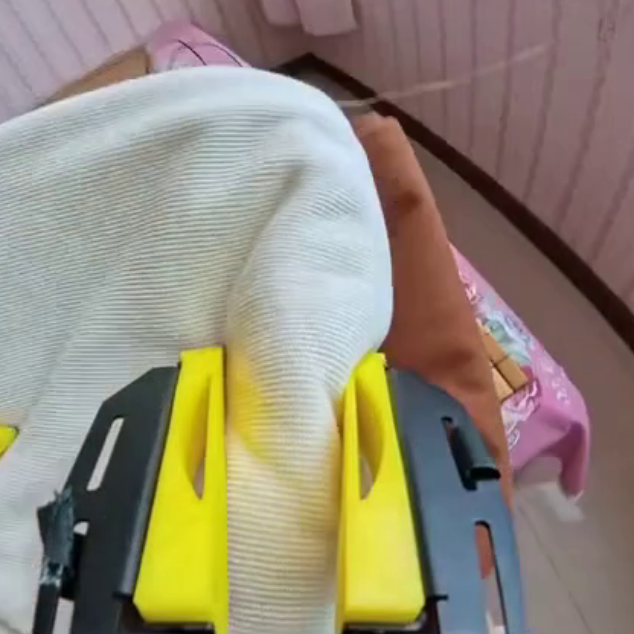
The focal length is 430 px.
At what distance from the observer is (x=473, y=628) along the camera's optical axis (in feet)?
0.171

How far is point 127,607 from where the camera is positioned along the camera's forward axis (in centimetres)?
5.3

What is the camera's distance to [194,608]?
0.175ft

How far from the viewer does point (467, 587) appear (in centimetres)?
5.8

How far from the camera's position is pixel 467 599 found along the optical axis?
0.056m

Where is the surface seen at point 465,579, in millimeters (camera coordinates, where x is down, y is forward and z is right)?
(42, 59, 25)

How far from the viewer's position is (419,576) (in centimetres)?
6.0

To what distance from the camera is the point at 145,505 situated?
6.8cm

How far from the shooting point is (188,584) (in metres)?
0.057

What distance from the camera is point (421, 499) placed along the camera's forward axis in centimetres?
7.3
